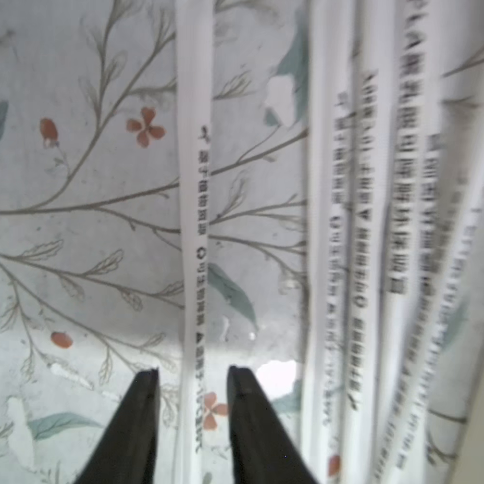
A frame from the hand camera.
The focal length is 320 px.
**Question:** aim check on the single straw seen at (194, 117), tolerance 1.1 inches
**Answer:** nope

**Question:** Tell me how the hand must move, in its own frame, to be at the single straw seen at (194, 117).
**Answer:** left: 0.1 inches / up: 2.5 inches / forward: 1.7 inches

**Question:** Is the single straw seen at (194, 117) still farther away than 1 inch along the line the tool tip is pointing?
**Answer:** yep

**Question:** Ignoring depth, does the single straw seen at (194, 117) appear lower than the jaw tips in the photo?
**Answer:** nope

